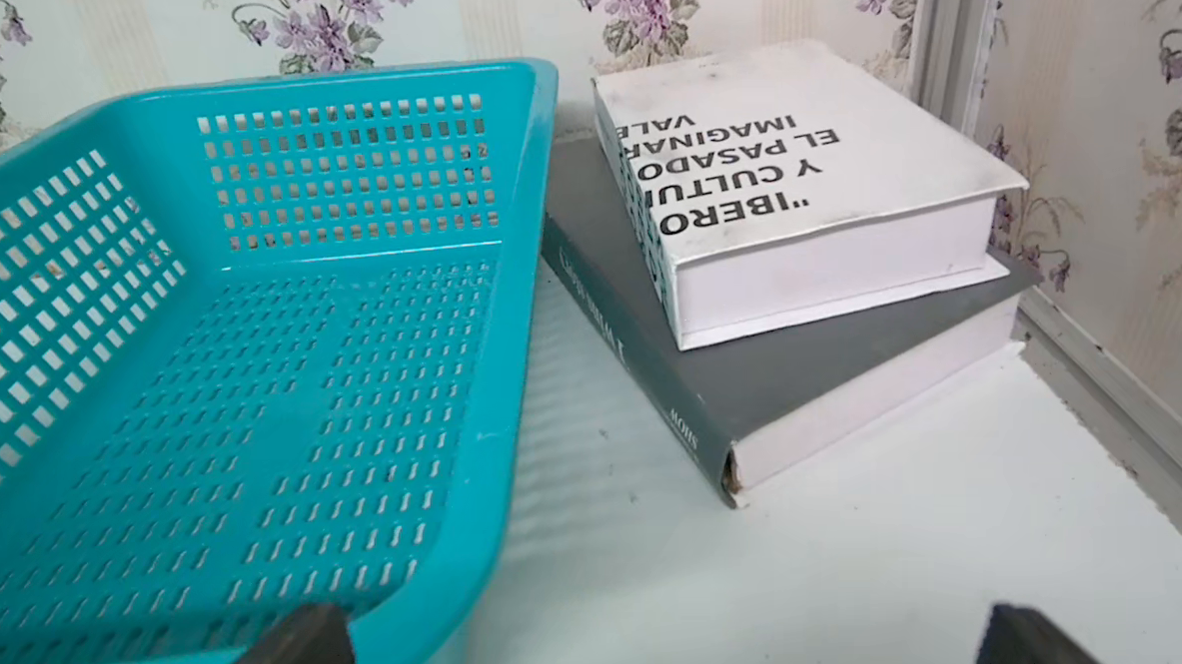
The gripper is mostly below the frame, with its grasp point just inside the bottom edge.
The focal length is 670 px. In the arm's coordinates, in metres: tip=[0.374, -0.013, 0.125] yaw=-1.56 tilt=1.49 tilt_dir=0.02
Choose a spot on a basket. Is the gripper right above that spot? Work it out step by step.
Basket: at (351, 161)
Where the gripper would land: below the image
Error right in the image: about -0.194 m
Error up in the image: about 0.321 m
Image right, in the arm's axes = (cos(yaw), sin(yaw)) = (cos(-1.56), sin(-1.56)) = (0.011, -1.000)
Image up, in the arm's axes = (-sin(yaw), cos(yaw)) = (1.000, 0.011)
Move = error right * image right + error up * image up = -0.194 * (0.011, -1.000) + 0.321 * (1.000, 0.011) = (0.319, 0.198) m
Target = tip + move = (0.374, -0.013) + (0.319, 0.198) = (0.693, 0.185) m
Length of the move = sqrt(0.319^2 + 0.198^2) = 0.375 m
Lined up (within 0.02 m)? 0.375 >= 0.02, so no
